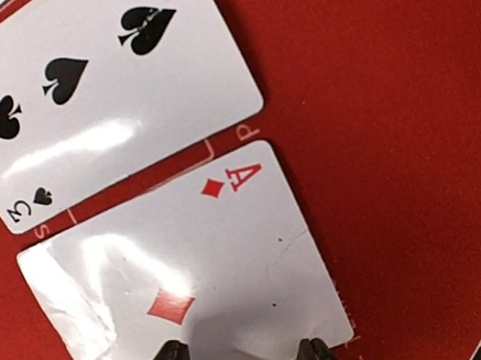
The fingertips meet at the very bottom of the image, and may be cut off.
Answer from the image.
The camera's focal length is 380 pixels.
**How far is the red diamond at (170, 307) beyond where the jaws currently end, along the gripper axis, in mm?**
Close to 10 millimetres.

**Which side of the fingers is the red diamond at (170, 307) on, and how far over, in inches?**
About 0.8 inches to the left.

